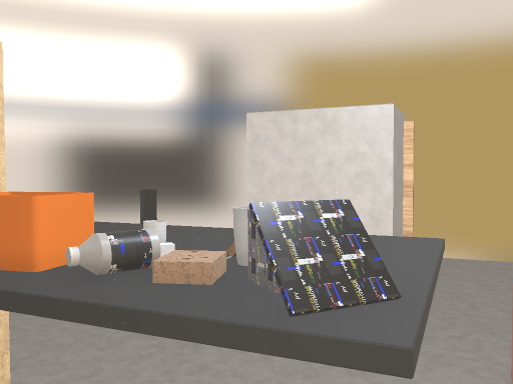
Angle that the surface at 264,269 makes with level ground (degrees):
90 degrees
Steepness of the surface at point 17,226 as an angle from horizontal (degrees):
90 degrees
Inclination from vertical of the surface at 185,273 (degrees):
0 degrees
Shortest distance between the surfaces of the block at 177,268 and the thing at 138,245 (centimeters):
2.0 centimeters
